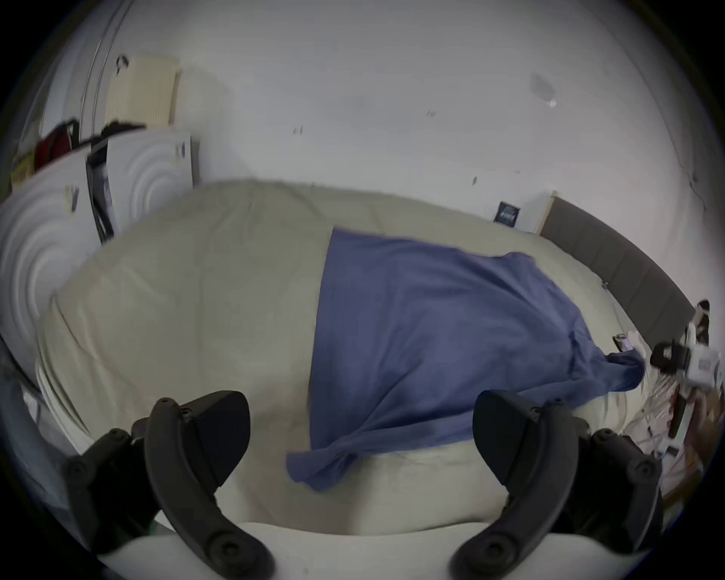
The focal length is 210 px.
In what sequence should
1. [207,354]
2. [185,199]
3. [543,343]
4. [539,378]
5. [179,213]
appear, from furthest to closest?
[185,199] > [179,213] > [543,343] > [539,378] > [207,354]

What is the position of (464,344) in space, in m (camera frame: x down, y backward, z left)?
(0.074, -0.272, -0.141)

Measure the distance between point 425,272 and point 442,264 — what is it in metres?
0.057

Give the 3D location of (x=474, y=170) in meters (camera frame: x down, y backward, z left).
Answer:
(-0.674, -0.971, -0.622)

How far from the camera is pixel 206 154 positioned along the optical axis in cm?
84.8

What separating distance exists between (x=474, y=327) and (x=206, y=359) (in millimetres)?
370

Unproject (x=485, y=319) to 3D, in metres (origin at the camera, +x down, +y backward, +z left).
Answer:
(0.048, -0.317, -0.203)

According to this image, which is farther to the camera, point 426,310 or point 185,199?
point 185,199

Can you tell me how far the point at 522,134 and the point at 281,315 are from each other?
150.4cm

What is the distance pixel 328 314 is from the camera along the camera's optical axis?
0.285 metres

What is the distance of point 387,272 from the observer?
14.99 inches

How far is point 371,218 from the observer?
609 millimetres

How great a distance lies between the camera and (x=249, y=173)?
952 mm

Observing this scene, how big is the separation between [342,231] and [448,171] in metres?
0.877

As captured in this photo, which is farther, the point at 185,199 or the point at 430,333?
the point at 185,199

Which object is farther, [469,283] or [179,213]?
[179,213]

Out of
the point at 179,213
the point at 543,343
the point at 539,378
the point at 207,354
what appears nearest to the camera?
the point at 207,354

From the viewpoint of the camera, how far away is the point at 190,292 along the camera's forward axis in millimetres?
269

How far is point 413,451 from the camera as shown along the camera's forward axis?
0.162 meters

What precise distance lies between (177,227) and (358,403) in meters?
0.624

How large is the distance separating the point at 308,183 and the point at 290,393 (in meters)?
1.079

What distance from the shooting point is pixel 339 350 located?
24.4 centimetres

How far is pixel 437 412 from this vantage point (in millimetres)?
196
